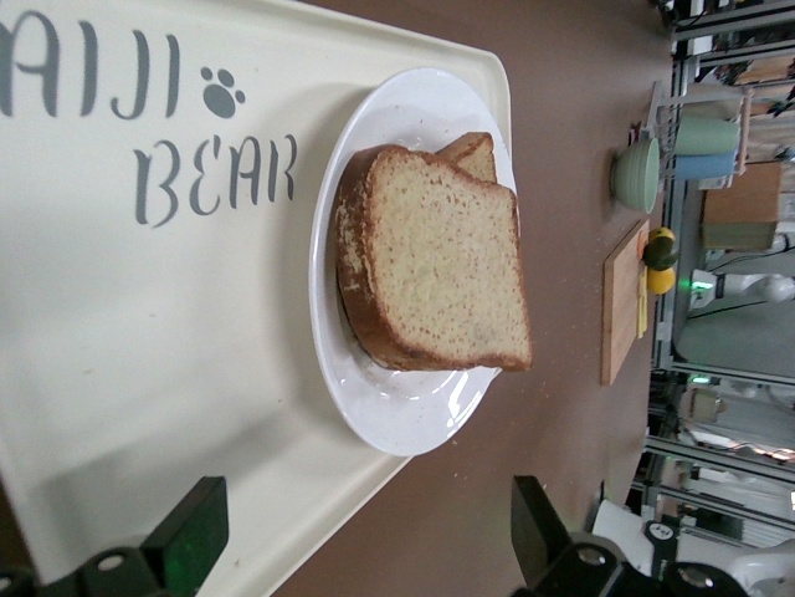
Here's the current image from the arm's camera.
- wrist frame vert delta from the tool axis to the slice at [429, 266]: Up by 7 centimeters.
- lateral gap from the gripper to the slice at [429, 266]: Right by 2 centimeters.
- fingertip-to-plate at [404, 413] distance: 13 centimeters.
- TCP to the slice at [429, 266] along tool axis: 7 centimeters.
